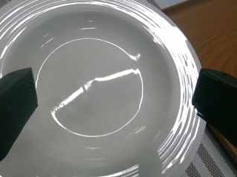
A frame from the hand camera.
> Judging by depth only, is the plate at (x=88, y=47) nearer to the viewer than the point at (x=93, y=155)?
No
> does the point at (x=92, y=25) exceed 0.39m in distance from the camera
No
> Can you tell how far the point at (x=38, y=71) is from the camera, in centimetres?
I'd say 15.2cm.
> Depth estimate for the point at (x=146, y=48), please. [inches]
7.1in.
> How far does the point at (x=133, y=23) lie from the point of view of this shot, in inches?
7.0in, roughly.
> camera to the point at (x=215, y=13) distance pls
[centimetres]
Close to 24.8cm.
